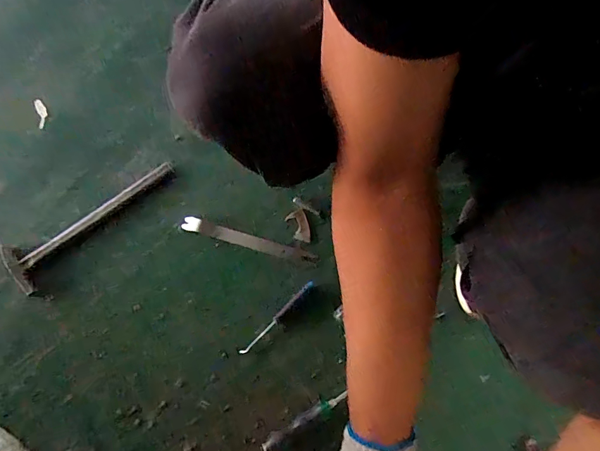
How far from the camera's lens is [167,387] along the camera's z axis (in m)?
0.657

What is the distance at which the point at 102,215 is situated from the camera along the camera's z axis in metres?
0.697

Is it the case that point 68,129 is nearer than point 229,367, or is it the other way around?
point 229,367

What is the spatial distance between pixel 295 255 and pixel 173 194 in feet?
0.760

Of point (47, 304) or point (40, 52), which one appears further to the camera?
point (40, 52)

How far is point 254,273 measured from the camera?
0.706 m

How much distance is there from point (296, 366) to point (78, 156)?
0.515m

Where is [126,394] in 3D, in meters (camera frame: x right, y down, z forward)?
(-0.274, 0.268, 0.659)

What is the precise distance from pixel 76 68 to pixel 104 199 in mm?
232

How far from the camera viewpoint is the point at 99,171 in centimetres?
71.5

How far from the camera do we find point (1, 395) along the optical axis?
645 mm

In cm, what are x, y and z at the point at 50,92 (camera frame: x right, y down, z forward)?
(-44.4, -23.6, 74.2)

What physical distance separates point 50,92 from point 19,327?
407mm

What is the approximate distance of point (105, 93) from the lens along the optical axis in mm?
747

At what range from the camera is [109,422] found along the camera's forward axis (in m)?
0.648

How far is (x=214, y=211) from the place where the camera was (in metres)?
0.712

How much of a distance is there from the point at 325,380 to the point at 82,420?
15.03 inches

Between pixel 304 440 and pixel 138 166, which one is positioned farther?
pixel 138 166

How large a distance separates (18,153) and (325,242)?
0.552 meters

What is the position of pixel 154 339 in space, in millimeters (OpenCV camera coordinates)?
(-236, 185, 677)

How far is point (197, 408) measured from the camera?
65.4 centimetres
